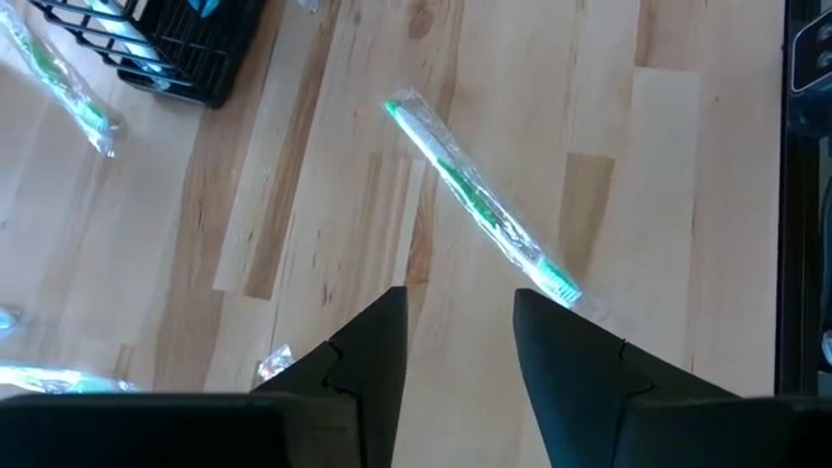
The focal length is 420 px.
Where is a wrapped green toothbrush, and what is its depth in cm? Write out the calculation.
Location: (481, 207)
Endpoints: (469, 214), (495, 192)
Span in pixels = sqrt((495 - 469)^2 + (214 - 192)^2) = 34 px
Physical span ≈ 2.3 cm
Distance = focal length * physical span / span in pixels = 420 * 2.3 / 34 = 28.4 cm
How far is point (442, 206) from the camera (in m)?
0.284
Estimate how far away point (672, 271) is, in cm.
26.1
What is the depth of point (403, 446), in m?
0.257
